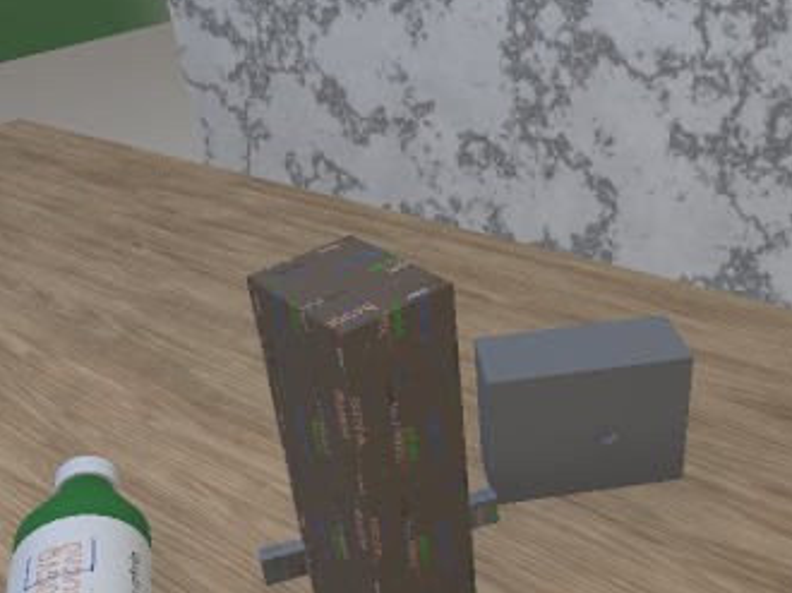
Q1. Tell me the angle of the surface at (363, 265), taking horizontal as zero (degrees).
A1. 0

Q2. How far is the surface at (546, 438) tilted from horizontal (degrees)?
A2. 90

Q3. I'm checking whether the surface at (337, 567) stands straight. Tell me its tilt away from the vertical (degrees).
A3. 0

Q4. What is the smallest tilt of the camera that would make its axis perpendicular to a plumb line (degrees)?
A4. 28

